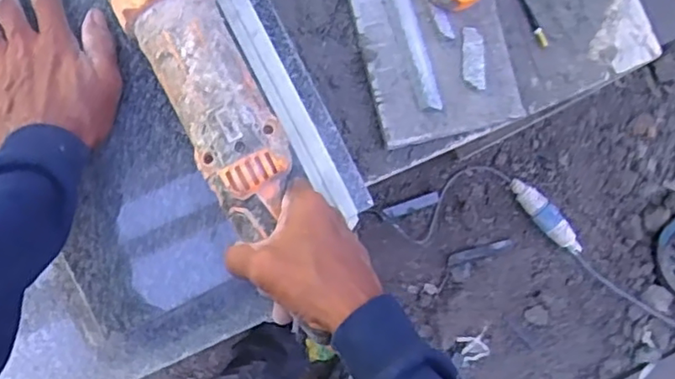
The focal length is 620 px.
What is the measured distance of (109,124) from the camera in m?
0.496

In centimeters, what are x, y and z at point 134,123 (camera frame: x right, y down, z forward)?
(-16.6, -5.4, 51.1)

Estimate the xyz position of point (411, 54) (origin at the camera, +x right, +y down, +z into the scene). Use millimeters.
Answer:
(66, -120, 549)

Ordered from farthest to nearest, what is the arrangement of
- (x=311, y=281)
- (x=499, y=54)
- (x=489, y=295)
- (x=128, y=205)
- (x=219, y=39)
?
1. (x=489, y=295)
2. (x=499, y=54)
3. (x=128, y=205)
4. (x=219, y=39)
5. (x=311, y=281)

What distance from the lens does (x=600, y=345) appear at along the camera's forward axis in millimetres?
1264

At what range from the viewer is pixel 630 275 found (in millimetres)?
1276

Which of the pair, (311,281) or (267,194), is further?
(267,194)

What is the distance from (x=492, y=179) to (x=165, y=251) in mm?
917

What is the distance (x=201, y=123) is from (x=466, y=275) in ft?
3.091

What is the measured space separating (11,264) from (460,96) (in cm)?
37.9

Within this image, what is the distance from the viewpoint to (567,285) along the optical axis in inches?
50.12

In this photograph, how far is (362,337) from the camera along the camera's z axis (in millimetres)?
383

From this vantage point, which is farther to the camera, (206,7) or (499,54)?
(499,54)

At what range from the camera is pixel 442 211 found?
130.6 centimetres

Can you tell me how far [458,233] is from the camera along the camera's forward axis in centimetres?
129.7

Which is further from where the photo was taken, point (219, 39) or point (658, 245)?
point (658, 245)

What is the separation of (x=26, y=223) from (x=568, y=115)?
1132 mm

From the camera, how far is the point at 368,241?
1.270 m

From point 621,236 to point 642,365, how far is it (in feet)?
0.852

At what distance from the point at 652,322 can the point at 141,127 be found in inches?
44.80

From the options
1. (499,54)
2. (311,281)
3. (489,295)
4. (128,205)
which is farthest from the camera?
(489,295)

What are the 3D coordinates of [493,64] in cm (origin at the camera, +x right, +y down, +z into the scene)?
(13.9, -11.1, 55.7)

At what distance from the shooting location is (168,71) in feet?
1.466
